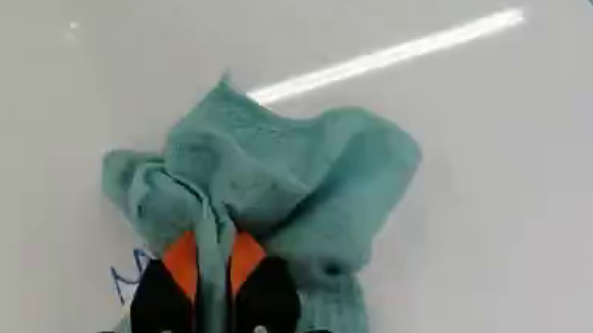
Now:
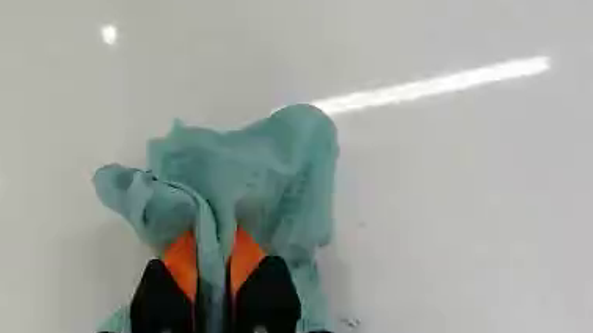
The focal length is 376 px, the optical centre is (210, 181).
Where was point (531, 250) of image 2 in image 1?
out of view
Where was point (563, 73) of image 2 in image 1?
[521, 98]
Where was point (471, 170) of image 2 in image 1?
[412, 242]
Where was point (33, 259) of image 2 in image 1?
out of view
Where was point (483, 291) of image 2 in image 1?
out of view
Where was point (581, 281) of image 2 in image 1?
out of view
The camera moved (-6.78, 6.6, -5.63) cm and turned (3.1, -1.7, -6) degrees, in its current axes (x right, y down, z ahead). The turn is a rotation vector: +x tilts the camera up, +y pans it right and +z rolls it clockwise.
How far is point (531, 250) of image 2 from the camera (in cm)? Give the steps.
Same point in image 1: out of view, so can't triangulate
Depth by eye ~ 24.5 cm
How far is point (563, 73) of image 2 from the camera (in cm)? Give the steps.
Same point in image 1: (521, 98)
Lens distortion: too large to triangulate
Depth by eye ~ 28.7 cm
